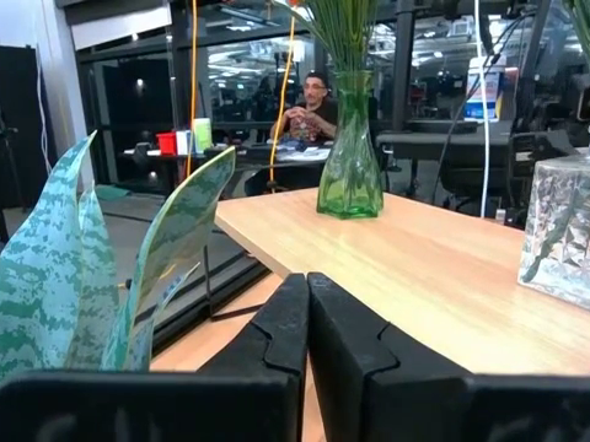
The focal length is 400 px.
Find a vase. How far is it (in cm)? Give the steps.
Position in the image: (350, 190)
Opposite edges: (350, 71), (350, 217)
Size in the image = 217 - 71 = 146 px
Real size ≈ 12.8 cm
Distance from the camera = focal length × real size / size in the image = 400 × 12.8 / 146 = 35.1 cm
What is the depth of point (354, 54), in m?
0.34
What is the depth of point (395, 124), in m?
1.15
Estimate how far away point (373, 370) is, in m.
0.06
